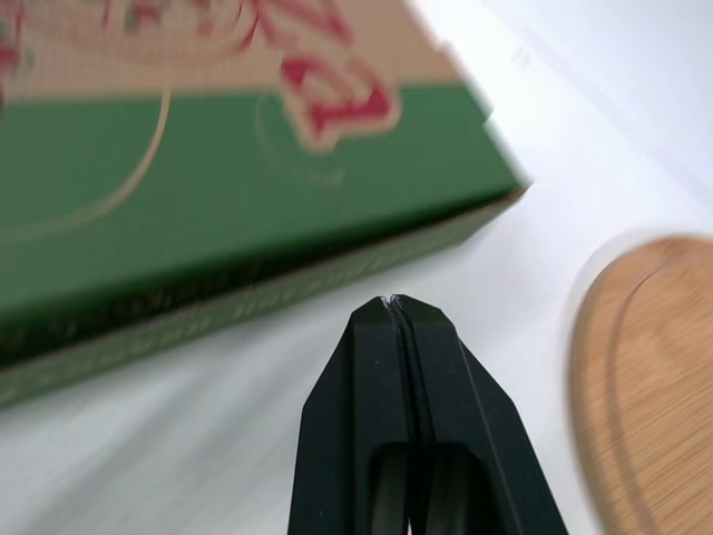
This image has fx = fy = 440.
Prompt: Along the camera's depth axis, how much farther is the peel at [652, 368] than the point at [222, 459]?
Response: 5.4 centimeters

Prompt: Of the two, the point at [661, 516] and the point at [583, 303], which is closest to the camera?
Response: the point at [661, 516]

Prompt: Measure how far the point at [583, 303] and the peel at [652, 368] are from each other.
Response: 4.0 centimeters

